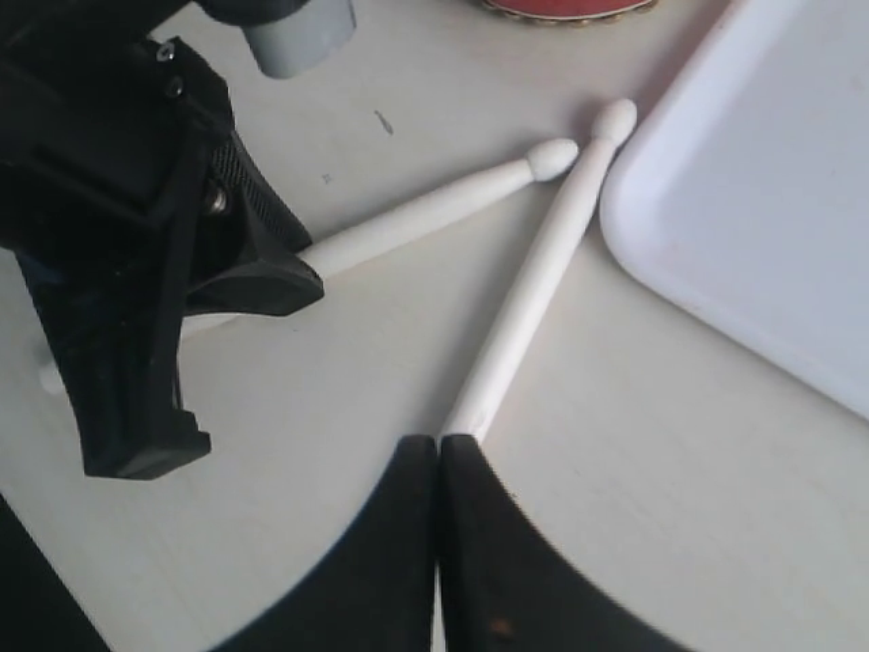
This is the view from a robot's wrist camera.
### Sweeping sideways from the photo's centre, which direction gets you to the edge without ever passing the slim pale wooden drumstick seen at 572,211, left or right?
left

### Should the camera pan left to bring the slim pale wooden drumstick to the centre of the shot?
no

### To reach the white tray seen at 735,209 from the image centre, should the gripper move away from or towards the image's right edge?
towards

